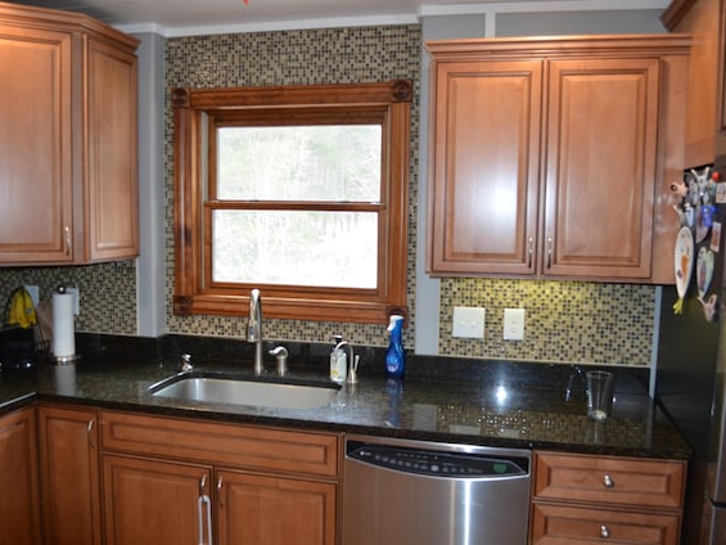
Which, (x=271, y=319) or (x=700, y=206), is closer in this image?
(x=700, y=206)

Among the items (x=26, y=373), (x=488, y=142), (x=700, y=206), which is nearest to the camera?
(x=700, y=206)

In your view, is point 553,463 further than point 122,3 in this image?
No

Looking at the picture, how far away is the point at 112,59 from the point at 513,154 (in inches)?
66.4

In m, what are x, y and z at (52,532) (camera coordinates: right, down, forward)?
(-1.19, 1.00, 2.33)

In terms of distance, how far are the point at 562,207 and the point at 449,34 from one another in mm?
835

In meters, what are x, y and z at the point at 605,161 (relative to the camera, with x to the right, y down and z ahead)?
(0.83, -0.38, 2.10)

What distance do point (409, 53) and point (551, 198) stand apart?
0.89m

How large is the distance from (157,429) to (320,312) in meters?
0.85

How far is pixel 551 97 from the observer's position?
2115 millimetres

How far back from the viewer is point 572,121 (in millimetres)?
2110

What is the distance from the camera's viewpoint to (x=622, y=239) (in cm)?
211

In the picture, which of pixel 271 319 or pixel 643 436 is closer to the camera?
pixel 643 436

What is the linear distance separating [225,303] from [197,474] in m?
0.86

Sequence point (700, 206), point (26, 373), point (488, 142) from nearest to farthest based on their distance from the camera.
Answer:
1. point (700, 206)
2. point (488, 142)
3. point (26, 373)

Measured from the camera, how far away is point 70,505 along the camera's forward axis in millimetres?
2302

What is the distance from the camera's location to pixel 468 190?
2.19 m

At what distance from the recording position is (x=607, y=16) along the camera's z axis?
7.65 ft

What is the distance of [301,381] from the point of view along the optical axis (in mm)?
2538

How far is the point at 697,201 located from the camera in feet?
6.00

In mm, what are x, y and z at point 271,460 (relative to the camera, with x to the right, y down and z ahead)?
(-315, 649, 2110)

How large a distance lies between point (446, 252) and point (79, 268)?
1782 mm

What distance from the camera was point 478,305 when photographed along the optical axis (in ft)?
8.25
